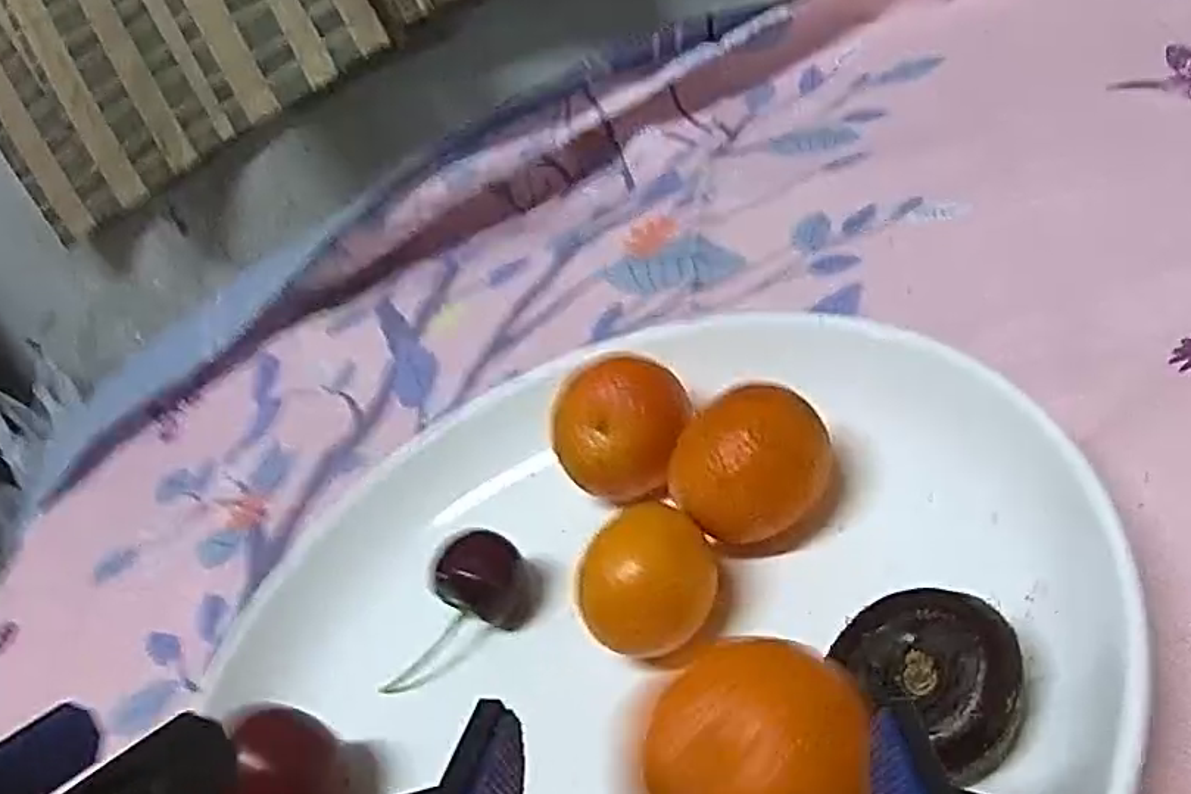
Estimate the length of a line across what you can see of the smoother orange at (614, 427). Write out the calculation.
Physical span: about 4.2 cm
Endpoints: (590, 493), (641, 357)
Span in the image = sqrt((641 - 590)^2 + (493 - 357)^2) = 145 px
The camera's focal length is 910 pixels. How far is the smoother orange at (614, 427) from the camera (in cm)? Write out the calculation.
Depth = focal length * physical span / span in the image = 910 * 4.2 / 145 = 26.4 cm
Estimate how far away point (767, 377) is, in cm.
26.6
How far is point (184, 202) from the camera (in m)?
1.126
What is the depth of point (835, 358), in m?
0.252
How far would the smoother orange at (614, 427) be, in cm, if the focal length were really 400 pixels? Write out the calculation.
Depth = focal length * physical span / span in the image = 400 * 4.2 / 145 = 11.6 cm
